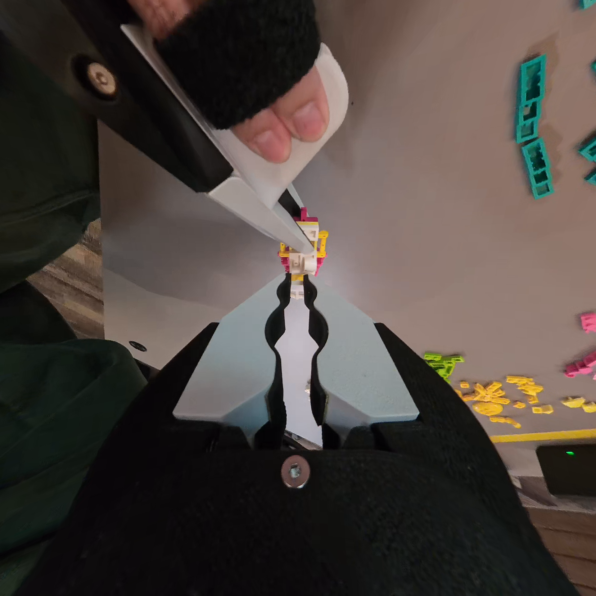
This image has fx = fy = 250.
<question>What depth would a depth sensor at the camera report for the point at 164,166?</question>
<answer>About 0.078 m.</answer>
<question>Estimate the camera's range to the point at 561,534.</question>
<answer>About 2.475 m.</answer>
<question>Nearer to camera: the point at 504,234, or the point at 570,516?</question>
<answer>The point at 504,234.</answer>
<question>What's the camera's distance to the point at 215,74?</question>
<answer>About 0.064 m.</answer>
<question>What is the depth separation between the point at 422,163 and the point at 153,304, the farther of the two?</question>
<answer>About 0.201 m.</answer>
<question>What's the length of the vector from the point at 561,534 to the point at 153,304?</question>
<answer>About 4.223 m.</answer>
